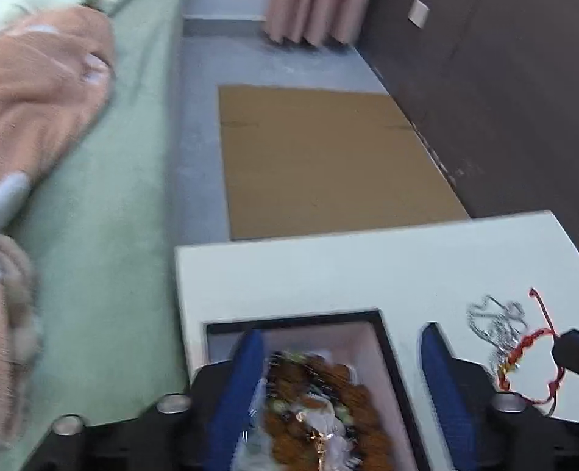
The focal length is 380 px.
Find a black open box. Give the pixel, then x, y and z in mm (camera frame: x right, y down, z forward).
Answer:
(394, 384), at (59, 86, 197)

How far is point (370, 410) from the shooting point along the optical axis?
0.211 m

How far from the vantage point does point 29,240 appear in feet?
0.888

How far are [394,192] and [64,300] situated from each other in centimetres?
95.1

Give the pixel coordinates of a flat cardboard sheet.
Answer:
(328, 158)

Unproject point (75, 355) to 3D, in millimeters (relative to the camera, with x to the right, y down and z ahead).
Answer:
(-155, 83, 225)

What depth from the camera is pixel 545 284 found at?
1.079ft

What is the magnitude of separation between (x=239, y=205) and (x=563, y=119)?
82.7 cm

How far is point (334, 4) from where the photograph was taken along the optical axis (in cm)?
139.8

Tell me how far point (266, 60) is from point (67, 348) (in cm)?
146.3

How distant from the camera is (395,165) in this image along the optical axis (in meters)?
1.135

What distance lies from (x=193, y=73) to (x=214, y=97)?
197 mm

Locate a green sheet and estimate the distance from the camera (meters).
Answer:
(120, 189), 0.329 meters

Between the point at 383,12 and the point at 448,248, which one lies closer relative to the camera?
the point at 448,248

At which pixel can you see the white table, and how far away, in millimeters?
[340,268], 306 millimeters

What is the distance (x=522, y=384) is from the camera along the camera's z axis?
256 mm

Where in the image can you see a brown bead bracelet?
(340, 433)

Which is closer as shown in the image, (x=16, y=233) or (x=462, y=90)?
(x=16, y=233)

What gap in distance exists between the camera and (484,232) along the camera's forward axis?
362 mm

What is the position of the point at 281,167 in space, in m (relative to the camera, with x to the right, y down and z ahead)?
(-0.023, -0.191, 1.049)

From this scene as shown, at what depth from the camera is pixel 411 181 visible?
3.607 ft
